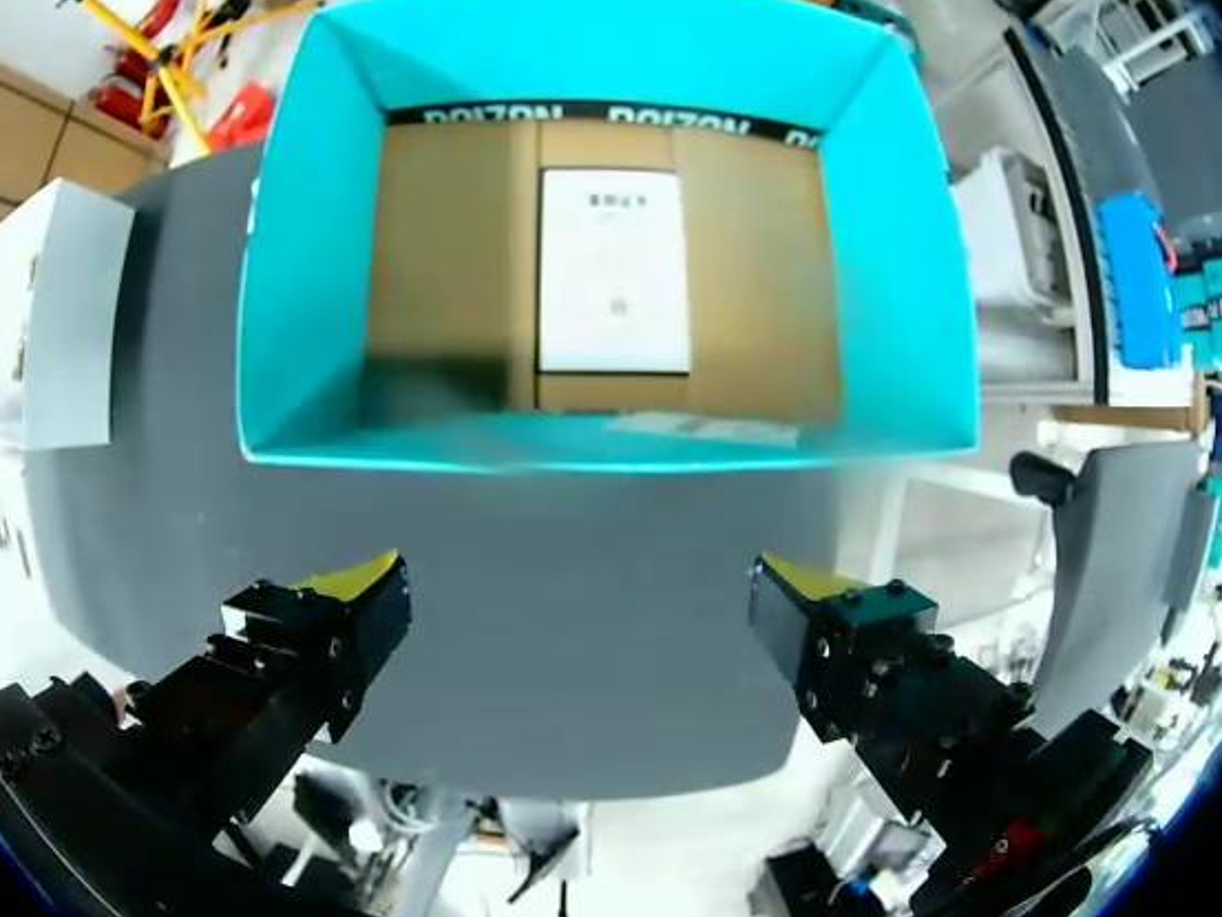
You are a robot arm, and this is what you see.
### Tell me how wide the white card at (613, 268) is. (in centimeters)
Best guess: 11 cm.

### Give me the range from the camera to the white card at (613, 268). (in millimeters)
I'd say 345 mm.

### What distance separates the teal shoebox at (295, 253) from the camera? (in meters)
It's roughly 0.23 m from the lens.

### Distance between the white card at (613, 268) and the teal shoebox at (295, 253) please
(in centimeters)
Straight line: 23 cm.

